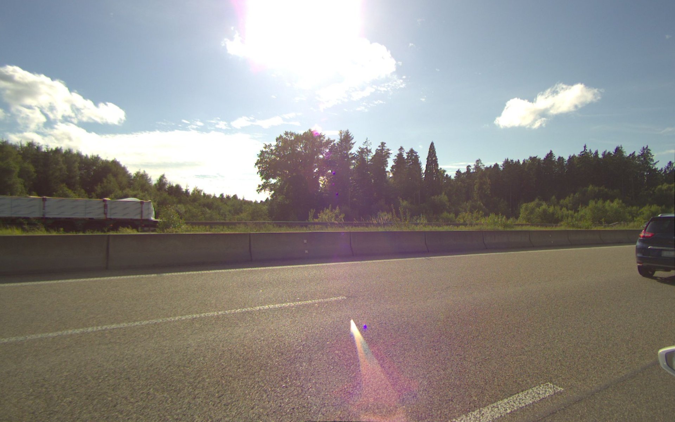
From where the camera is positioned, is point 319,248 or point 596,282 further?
point 319,248

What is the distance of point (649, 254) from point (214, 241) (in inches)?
410

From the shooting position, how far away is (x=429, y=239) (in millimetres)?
13963

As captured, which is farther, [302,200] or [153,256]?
[302,200]

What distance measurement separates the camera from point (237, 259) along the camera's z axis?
32.4 ft

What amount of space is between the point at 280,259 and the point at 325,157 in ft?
226

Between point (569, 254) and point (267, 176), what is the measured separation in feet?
204

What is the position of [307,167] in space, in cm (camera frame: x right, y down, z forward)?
(-697, -951, 7366)

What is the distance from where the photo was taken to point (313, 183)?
7663 centimetres

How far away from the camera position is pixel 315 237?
1138 centimetres

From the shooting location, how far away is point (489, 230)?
15953 millimetres

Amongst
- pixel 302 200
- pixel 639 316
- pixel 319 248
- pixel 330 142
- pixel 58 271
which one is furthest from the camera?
pixel 330 142

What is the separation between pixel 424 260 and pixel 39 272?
967 cm

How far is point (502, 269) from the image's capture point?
922cm

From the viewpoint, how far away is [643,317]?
5.19m

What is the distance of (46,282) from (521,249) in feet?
49.9

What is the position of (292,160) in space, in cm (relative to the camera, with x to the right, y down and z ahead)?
(-1009, -1079, 7364)

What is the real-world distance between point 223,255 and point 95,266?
2954 mm

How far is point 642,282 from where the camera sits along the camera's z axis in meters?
7.99

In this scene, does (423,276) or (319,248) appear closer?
(423,276)

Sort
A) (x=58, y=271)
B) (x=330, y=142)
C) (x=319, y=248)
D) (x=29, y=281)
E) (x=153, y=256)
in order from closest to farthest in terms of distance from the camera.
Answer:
(x=29, y=281)
(x=58, y=271)
(x=153, y=256)
(x=319, y=248)
(x=330, y=142)

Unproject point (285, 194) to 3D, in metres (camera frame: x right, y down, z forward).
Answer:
(-12.61, -4.28, 79.40)

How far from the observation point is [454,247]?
1444cm
